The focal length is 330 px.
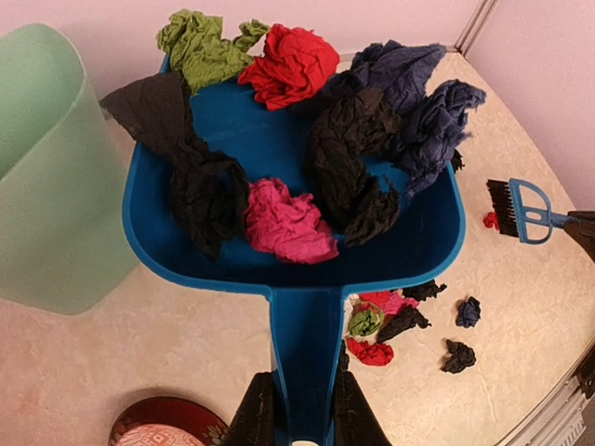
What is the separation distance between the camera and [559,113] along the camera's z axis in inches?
21.60

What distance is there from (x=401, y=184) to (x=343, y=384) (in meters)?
0.08

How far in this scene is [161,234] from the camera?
111 mm

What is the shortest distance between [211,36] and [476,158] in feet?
1.79

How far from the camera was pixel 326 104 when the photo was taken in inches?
5.19

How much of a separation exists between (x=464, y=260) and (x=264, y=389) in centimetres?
44.3

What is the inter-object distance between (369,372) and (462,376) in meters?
0.14

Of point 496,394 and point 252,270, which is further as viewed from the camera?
point 496,394

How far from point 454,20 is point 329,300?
0.83 metres

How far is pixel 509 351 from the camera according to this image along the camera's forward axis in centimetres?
39.0

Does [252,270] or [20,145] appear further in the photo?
[20,145]

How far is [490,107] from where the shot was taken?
0.61 metres

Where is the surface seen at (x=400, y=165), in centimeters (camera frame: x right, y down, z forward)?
(3.9, -2.2, 12.1)

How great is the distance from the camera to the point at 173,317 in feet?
1.20

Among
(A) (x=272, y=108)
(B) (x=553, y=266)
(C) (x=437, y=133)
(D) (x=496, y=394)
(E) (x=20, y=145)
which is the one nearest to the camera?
(C) (x=437, y=133)

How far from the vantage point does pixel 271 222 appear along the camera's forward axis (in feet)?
0.35

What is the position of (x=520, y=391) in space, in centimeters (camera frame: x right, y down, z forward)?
(32.8, 24.9, 36.4)

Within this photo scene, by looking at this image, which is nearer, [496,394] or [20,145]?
[20,145]

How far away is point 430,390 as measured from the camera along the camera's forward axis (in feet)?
1.18

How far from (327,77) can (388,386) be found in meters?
0.36

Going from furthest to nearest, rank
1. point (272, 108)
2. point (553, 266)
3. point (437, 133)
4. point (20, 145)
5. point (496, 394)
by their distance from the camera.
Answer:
point (553, 266) → point (496, 394) → point (20, 145) → point (272, 108) → point (437, 133)

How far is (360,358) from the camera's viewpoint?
366 mm

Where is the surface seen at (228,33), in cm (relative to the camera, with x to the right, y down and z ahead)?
(-11.4, -30.8, 46.5)
